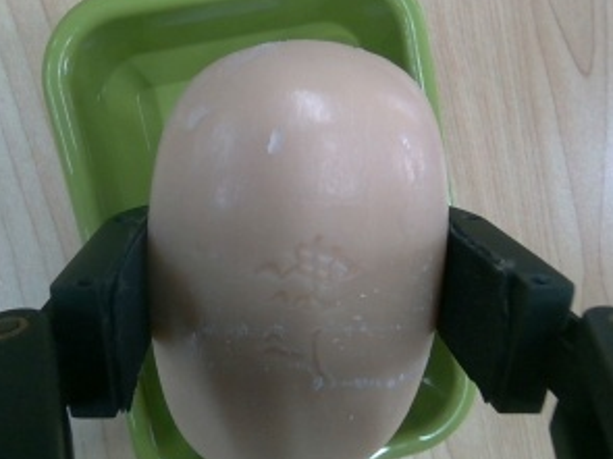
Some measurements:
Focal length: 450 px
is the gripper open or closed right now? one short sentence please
it's closed around the pale pinkish bar, with the fingers held apart by its width.

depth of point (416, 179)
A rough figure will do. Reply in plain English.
It's 80 millimeters away.

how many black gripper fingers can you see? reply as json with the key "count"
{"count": 2}

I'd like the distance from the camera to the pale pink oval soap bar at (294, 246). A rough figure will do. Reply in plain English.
75 millimeters.

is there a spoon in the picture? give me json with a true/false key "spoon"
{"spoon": false}

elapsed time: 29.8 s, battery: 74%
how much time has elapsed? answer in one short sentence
29.8 s have elapsed.

